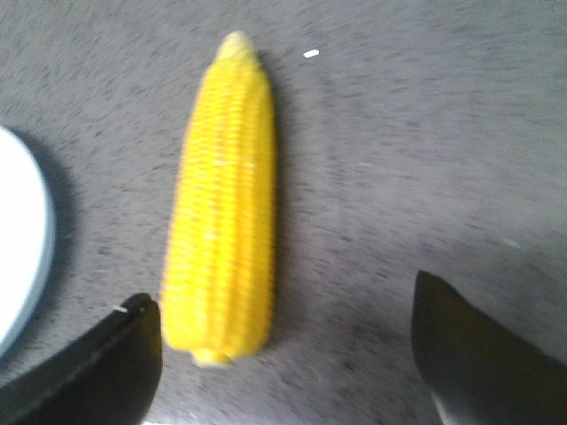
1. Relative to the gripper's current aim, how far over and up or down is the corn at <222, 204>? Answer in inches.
1.2 left, 0.0 up
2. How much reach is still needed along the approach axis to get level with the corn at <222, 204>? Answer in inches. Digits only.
3.5
